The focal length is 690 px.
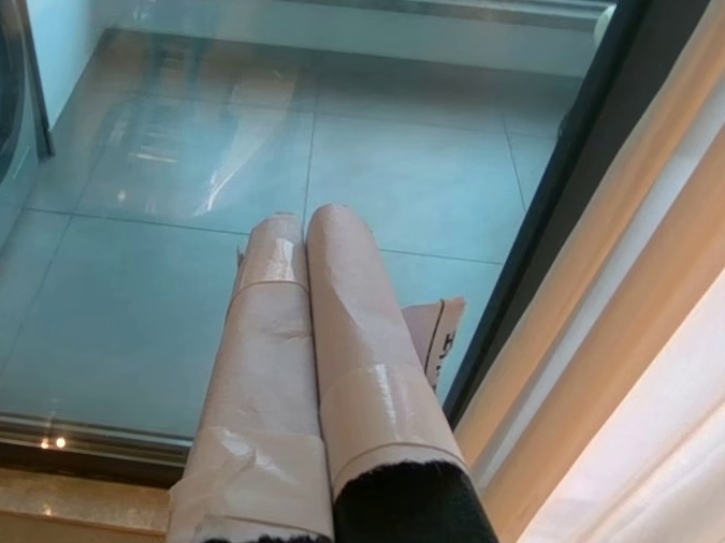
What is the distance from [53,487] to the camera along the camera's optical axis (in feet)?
3.892

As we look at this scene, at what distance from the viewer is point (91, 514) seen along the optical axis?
116.0cm

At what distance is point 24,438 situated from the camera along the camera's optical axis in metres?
1.216

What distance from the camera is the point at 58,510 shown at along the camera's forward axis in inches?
45.63

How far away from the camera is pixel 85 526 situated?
114.3 centimetres

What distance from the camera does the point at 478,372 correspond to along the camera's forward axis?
112.4cm

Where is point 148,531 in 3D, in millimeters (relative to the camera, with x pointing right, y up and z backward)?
(-371, -454, -1150)

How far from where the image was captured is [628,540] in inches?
42.08

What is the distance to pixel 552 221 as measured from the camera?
3.028ft

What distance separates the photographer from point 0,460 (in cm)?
123.0
